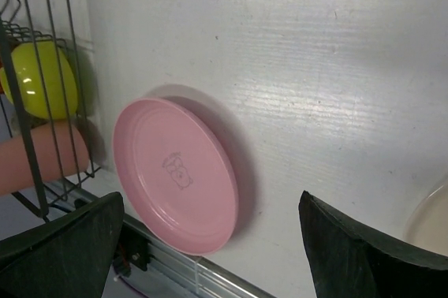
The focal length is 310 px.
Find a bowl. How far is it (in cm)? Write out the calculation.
Location: (26, 65)
Edges: (36, 43), (56, 119)
Span in the image = √((56 - 36)² + (119 - 43)²) = 79 px
Real span ≈ 9.8 cm
Depth = focal length × real span / span in the image = 310 × 9.8 / 79 = 38.5 cm
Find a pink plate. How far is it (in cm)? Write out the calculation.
Location: (175, 172)
Edges: (132, 103), (221, 247)
Span in the image = √((221 - 132)² + (247 - 103)²) = 169 px
Real span ≈ 19.4 cm
Depth = focal length × real span / span in the image = 310 × 19.4 / 169 = 35.6 cm
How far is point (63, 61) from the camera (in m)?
0.401
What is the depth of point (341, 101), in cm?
23.6
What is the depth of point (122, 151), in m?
0.417
